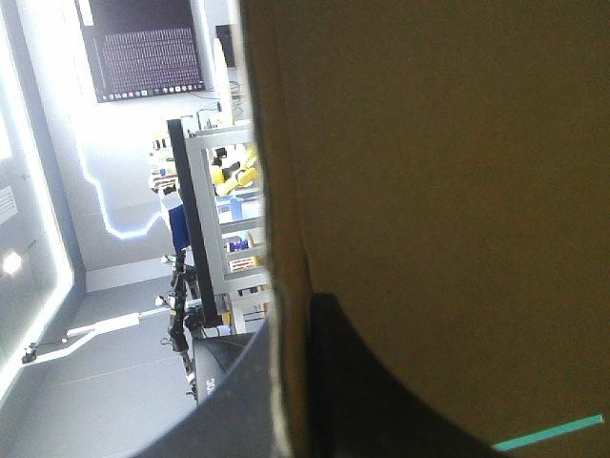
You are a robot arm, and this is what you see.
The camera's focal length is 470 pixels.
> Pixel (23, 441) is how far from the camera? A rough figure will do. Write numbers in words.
three hundred fifty-five centimetres
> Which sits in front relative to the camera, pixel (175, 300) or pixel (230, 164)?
pixel (175, 300)
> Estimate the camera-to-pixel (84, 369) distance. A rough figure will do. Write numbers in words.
four hundred sixteen centimetres
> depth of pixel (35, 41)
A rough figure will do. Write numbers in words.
four hundred fifty-nine centimetres
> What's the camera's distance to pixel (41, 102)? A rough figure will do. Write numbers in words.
four hundred seventy-three centimetres
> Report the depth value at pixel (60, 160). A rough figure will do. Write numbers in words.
four hundred ninety-one centimetres
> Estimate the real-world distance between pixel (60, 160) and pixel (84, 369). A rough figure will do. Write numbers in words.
two hundred thirteen centimetres
